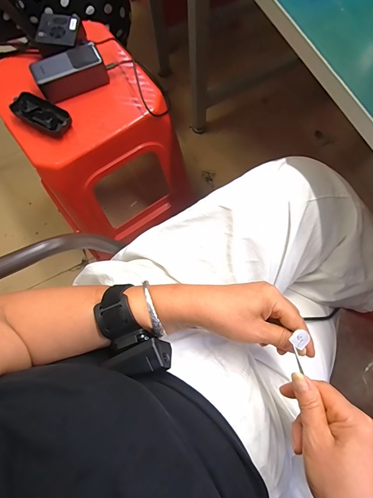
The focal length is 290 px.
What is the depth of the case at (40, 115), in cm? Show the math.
Edge pixels: (13, 99), (68, 129)
Real size ≈ 12.1 cm
Size in the image = √((68 − 13)² + (129 − 99)²) = 63 px
Distance = focal length × real size / size in the image = 290 × 12.1 / 63 = 55.7 cm
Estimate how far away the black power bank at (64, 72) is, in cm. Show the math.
Edge pixels: (37, 85), (103, 60)
Real size ≈ 14.0 cm
Size in the image = √((103 − 37)² + (85 − 60)²) = 71 px
Distance = focal length × real size / size in the image = 290 × 14.0 / 71 = 57.2 cm
